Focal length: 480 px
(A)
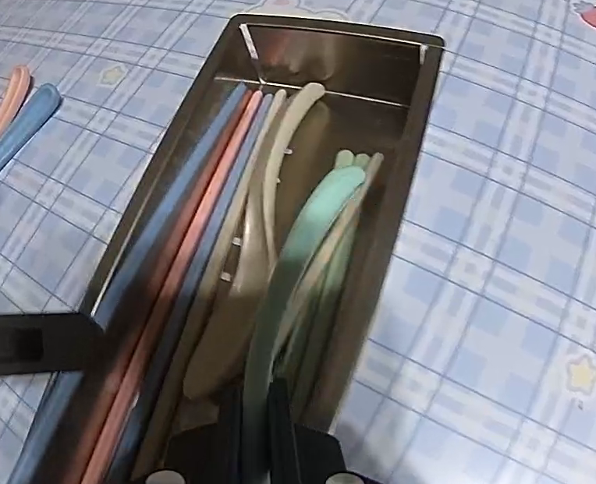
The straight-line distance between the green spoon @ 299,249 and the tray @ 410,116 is 7.0 cm.
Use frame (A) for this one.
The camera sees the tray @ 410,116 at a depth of 16.6 cm.
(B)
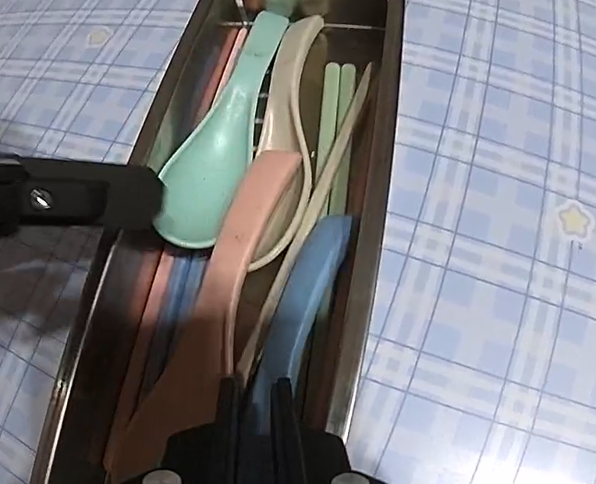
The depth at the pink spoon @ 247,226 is 16.8 cm.
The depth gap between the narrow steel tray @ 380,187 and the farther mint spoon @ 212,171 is 3.3 cm.
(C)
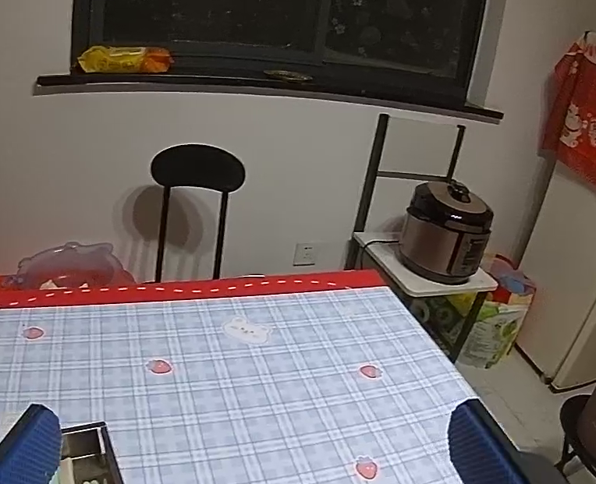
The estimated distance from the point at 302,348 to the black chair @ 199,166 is 71.1 cm.
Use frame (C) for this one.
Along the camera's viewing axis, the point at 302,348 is 63.5 cm out.
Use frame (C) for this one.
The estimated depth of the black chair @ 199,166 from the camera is 120.6 cm.
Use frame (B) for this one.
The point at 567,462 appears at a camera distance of 14.6 cm.
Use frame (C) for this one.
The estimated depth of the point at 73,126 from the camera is 120.3 cm.
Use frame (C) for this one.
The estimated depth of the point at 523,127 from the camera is 179.2 cm.
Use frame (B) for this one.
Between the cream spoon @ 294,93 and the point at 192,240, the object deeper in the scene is the cream spoon @ 294,93.
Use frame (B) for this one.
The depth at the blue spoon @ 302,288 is 16.0 cm.
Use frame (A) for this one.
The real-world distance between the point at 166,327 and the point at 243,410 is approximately 8.6 cm.
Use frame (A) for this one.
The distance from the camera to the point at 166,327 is 18.4 cm.
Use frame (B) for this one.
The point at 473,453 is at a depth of 15.4 cm.
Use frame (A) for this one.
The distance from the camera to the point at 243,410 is 10.8 cm.
